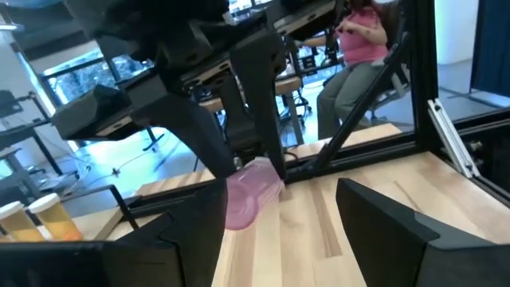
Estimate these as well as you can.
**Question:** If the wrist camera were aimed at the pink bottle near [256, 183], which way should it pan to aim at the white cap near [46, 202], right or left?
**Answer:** Left.

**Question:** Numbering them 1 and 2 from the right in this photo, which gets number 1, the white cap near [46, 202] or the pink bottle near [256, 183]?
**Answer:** The pink bottle.

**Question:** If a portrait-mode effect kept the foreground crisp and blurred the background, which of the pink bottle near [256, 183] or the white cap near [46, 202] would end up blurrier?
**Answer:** The white cap.

